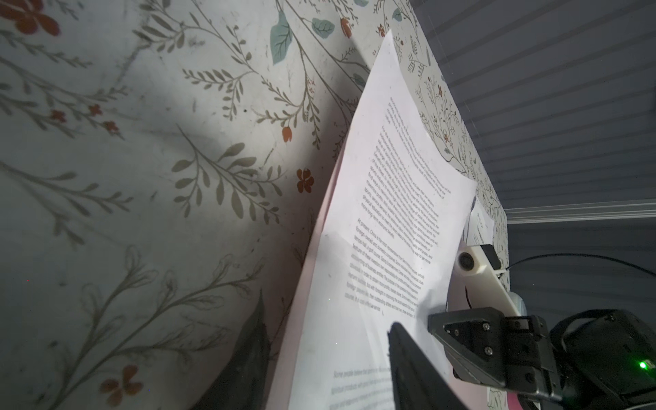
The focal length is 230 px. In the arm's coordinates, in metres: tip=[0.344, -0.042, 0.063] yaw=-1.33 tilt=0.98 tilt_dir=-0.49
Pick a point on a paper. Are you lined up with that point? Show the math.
Paper: at (390, 219)
Where the gripper would land, going straight down: (262, 316)
Offset right in the picture ≈ 0.098 m
Offset up in the picture ≈ 0.057 m
Picture right, in the arm's axes = (cos(yaw), sin(yaw)) = (cos(-1.33), sin(-1.33)) = (0.238, -0.971)
Picture up, in the arm's axes = (-sin(yaw), cos(yaw)) = (0.971, 0.238)
Move = offset right × picture right + offset up × picture up = 0.098 × (0.238, -0.971) + 0.057 × (0.971, 0.238) = (0.079, -0.082) m
Target = tip + move = (0.344, -0.042) + (0.079, -0.082) = (0.423, -0.124) m
Distance to move = √(0.079² + (-0.082)²) = 0.114 m
Lined up (within 0.02 m)? 0.114 ≥ 0.02, so no
